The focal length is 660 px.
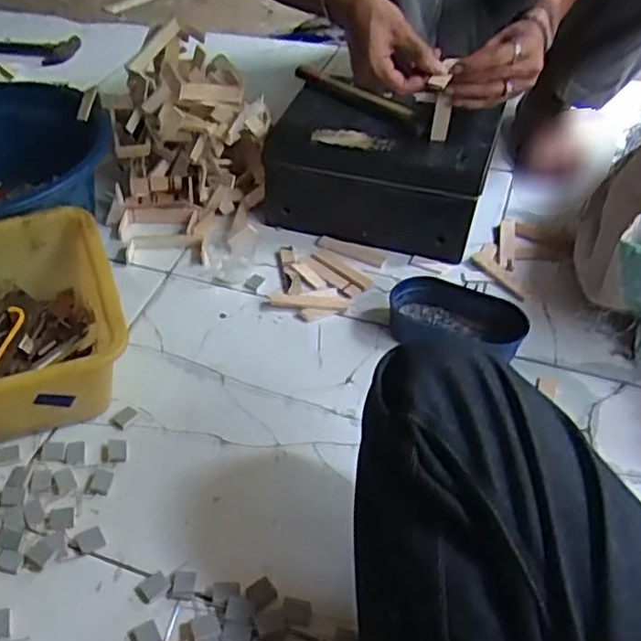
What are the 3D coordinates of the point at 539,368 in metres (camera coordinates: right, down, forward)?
(0.245, 0.057, 0.779)

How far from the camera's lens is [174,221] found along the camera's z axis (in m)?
0.963

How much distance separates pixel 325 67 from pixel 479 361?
96.6 centimetres

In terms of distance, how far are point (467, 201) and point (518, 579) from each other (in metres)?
0.519

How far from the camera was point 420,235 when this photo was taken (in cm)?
89.2

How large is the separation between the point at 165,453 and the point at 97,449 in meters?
0.071

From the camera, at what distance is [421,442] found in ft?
1.518

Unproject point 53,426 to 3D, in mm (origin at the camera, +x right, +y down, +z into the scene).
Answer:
(-283, 112, 667)

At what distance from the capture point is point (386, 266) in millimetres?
905

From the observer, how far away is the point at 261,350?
78.6cm

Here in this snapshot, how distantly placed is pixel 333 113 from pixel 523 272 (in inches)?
12.58

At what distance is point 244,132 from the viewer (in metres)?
0.915

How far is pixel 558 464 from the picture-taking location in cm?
46.0

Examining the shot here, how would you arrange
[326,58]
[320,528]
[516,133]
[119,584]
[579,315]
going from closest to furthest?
[119,584], [320,528], [579,315], [516,133], [326,58]

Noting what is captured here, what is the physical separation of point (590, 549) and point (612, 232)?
1.780 feet

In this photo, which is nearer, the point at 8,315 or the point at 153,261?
the point at 8,315

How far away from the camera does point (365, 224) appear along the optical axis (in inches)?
35.54

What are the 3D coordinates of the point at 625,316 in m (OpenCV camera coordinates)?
(0.344, 0.000, 0.804)

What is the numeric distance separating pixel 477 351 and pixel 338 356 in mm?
282

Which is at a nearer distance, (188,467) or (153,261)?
(188,467)

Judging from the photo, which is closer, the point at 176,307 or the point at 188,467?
the point at 188,467

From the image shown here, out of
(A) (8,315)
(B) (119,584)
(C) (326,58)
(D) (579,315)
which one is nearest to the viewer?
(B) (119,584)

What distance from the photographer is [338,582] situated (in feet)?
1.880
